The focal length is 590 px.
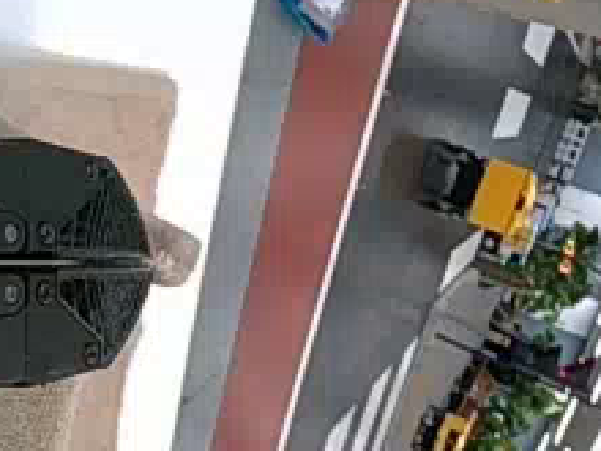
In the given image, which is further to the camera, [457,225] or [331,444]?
[457,225]

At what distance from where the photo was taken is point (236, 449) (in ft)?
9.763

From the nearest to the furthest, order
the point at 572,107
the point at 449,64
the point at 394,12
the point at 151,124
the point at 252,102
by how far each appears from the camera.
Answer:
the point at 151,124 → the point at 252,102 → the point at 394,12 → the point at 449,64 → the point at 572,107

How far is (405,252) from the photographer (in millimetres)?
4744

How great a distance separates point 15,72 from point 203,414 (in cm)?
233.8

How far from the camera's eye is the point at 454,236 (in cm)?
657.5

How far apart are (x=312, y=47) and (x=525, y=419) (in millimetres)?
12396

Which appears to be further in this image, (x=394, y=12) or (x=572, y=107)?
(x=572, y=107)

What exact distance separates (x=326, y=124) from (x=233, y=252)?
2.374ft

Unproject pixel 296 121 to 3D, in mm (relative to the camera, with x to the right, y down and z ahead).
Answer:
(-10, -401, 2339)

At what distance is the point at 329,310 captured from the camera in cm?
353.2

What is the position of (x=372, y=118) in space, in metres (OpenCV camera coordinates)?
(0.379, -0.546, 3.068)

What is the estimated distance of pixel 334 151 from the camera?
2760 millimetres

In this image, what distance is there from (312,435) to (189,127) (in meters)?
4.085

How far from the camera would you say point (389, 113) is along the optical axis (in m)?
3.261

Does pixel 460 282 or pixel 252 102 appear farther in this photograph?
pixel 460 282

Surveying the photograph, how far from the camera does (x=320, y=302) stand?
10.963 feet

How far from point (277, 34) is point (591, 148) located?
46.475ft

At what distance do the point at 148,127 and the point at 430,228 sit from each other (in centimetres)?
499.4

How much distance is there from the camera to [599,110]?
524.41 inches

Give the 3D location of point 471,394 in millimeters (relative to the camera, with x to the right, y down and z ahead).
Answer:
(3771, 3732, 12577)

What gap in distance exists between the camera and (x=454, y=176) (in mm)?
5115

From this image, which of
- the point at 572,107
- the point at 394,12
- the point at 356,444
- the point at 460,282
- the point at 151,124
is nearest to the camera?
the point at 151,124
